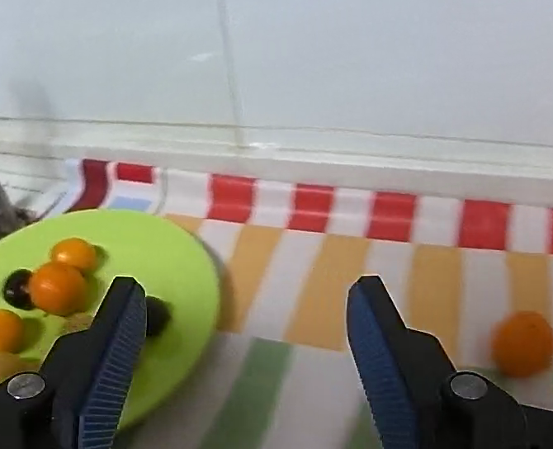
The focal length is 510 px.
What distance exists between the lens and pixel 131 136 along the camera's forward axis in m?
0.46

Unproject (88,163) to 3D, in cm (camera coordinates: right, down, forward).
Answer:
(-18.1, -5.6, 46.6)

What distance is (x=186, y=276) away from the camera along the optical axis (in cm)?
35.3

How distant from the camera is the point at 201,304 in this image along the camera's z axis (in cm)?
32.9

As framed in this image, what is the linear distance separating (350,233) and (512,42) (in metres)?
0.19

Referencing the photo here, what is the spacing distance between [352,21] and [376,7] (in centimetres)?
2.1

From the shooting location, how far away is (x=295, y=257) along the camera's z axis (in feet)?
1.26

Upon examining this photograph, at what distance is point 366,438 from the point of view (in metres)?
0.26

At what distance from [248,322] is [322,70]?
19.1 cm

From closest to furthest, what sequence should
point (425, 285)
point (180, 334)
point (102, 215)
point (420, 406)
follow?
point (420, 406), point (180, 334), point (425, 285), point (102, 215)

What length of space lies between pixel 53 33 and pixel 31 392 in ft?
1.38

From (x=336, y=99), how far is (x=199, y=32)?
0.393ft

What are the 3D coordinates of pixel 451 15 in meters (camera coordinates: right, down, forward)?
(0.123, -0.141, 0.316)

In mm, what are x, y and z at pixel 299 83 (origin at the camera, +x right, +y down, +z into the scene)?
(18, -108, 382)

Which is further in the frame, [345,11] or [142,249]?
[142,249]

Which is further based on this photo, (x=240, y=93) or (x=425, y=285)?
(x=240, y=93)

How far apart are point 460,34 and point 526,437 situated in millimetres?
316

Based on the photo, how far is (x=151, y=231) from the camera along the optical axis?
0.39 m

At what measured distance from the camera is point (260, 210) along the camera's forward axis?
0.42m

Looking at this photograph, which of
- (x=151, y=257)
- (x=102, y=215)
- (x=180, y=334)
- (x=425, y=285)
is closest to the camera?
(x=180, y=334)

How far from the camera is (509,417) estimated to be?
7.3 cm

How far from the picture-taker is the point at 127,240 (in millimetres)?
393

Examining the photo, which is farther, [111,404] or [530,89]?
[530,89]
